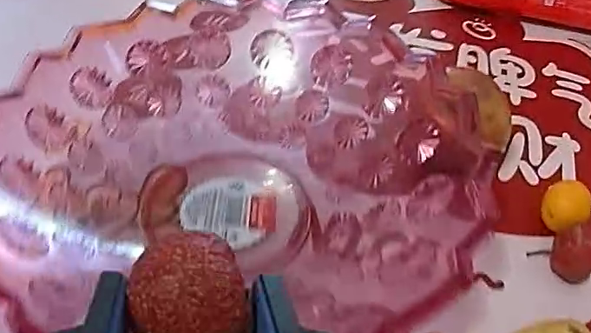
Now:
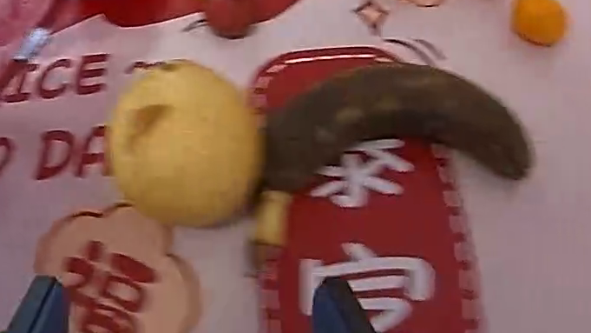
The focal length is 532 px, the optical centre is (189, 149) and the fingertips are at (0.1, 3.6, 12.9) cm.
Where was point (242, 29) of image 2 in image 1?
[582, 277]
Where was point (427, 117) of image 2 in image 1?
out of view
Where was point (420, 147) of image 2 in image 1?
out of view
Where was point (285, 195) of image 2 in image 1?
out of view
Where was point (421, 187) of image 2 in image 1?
out of view
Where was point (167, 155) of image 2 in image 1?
out of view
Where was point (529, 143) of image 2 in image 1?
out of view
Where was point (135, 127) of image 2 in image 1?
out of view
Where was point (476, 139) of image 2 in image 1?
out of view
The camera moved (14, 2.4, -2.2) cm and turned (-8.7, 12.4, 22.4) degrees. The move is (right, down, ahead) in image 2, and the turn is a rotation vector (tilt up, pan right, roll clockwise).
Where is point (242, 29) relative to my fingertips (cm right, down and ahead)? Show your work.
Same point in image 1: (582, 277)
Lens distortion: too large to triangulate
Estimated depth ≈ 29.8 cm
Right of the camera ≈ 3.1 cm
Down from the camera ≈ -6.9 cm
From the fingertips = (right, down, depth) - fingertips = (3.1, -6.9, 29.8) - (0.1, 3.6, 12.9) = (3.0, -10.5, 16.9) cm
Is that point where the fingertips would close? no
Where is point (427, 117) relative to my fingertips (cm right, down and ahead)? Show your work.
Same point in image 1: out of view, so can't triangulate
Estimated depth ≈ 22.8 cm
Right of the camera ≈ 11.0 cm
Down from the camera ≈ -1.5 cm
From the fingertips = (right, down, depth) - fingertips = (11.0, -1.5, 22.8) - (0.1, 3.6, 12.9) = (10.9, -5.1, 9.9) cm
Is that point where the fingertips would close? no
